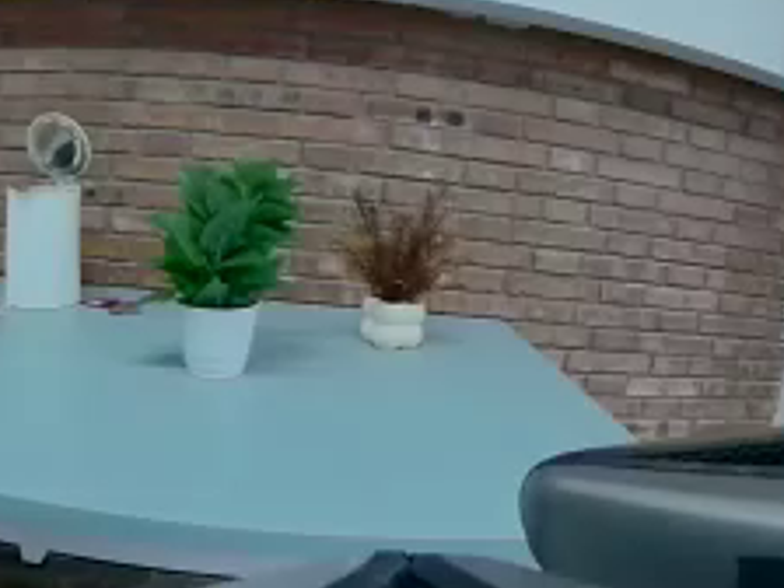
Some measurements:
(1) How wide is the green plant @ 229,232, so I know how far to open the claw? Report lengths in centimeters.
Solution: 14.2 cm
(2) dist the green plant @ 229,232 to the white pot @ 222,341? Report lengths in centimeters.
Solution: 13.4 cm
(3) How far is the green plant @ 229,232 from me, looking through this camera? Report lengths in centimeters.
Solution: 58.2 cm
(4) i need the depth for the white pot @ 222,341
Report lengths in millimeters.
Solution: 621 mm
